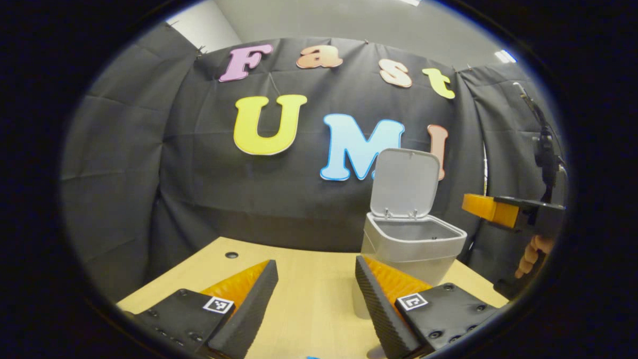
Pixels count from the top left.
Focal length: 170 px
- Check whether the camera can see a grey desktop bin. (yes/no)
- Yes.
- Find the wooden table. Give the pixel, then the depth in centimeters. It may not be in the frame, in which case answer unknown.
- (313, 298), 40.8 cm
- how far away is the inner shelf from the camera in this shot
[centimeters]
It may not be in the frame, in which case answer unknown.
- unknown
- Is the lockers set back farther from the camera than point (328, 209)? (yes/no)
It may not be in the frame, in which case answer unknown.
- unknown
